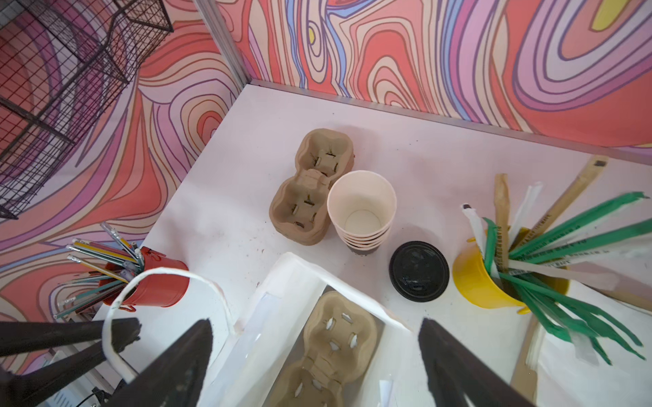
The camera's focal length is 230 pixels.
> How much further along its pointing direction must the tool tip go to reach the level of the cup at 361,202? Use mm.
It's 288 mm.
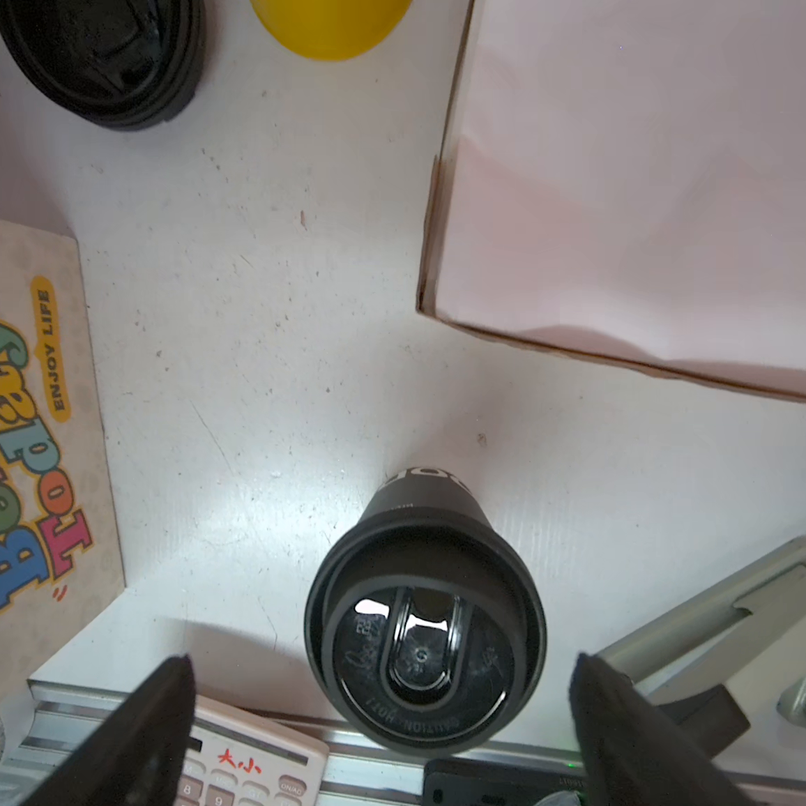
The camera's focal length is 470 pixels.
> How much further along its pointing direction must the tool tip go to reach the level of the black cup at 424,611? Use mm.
It's 53 mm.
